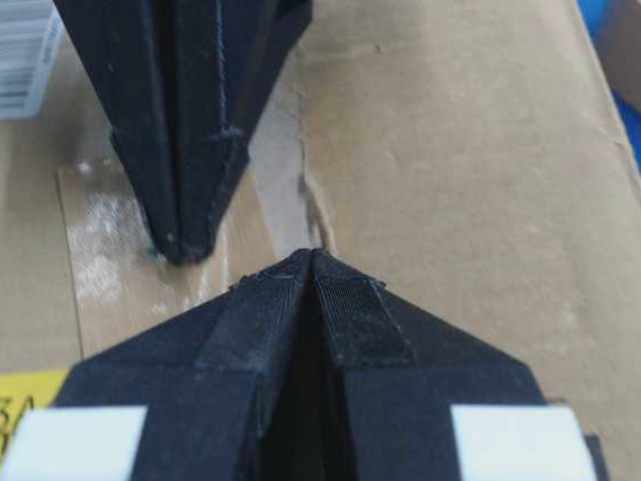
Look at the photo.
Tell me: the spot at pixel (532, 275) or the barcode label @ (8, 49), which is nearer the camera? the spot at pixel (532, 275)
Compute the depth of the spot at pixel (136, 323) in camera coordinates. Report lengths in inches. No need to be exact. 6 inches
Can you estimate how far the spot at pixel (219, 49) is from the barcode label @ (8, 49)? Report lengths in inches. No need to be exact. 4 inches
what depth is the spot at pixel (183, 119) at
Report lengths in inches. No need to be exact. 5 inches
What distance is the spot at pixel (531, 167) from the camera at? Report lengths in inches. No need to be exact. 6 inches
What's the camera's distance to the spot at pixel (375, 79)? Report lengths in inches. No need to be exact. 7 inches
